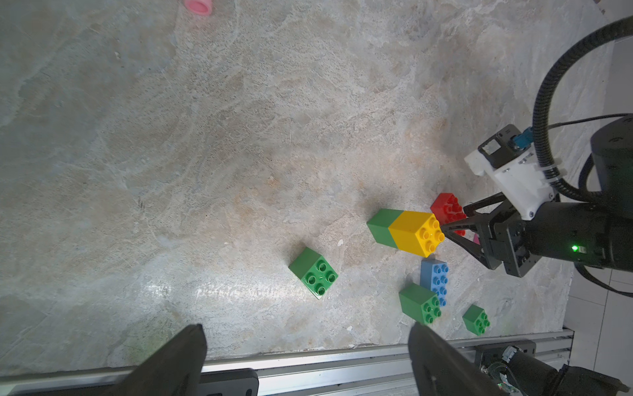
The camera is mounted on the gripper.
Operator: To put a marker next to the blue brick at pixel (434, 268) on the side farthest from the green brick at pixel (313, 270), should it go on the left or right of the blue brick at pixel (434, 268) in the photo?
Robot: Right
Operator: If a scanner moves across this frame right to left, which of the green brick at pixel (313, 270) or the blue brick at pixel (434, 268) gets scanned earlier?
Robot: The blue brick
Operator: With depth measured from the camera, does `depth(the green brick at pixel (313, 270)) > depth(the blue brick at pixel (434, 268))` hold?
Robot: No
